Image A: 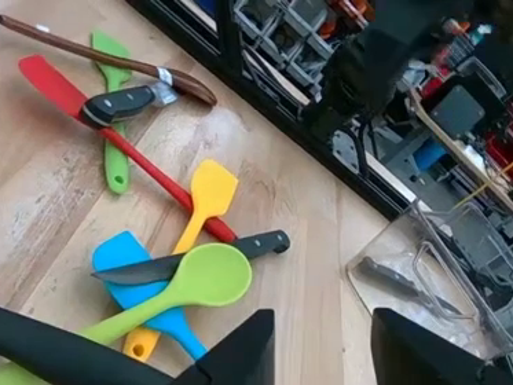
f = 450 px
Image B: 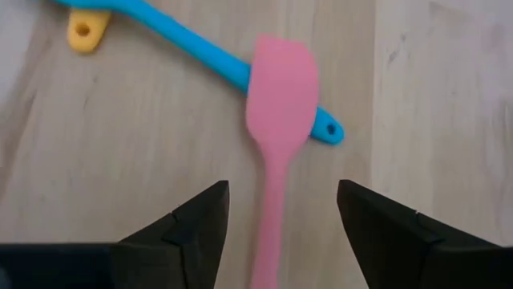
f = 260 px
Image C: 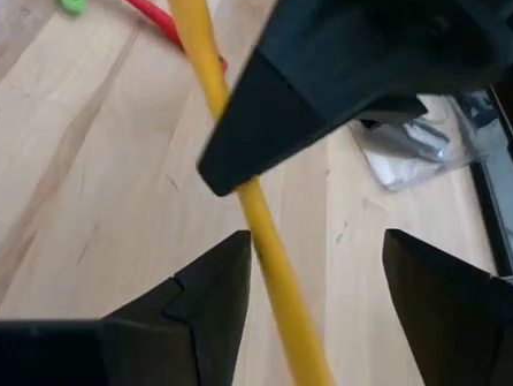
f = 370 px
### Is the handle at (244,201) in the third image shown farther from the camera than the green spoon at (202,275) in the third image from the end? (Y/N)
N

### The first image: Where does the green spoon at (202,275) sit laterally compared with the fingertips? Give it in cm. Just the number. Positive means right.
-6

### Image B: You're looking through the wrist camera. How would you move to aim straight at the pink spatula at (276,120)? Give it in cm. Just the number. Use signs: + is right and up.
(0, 2)

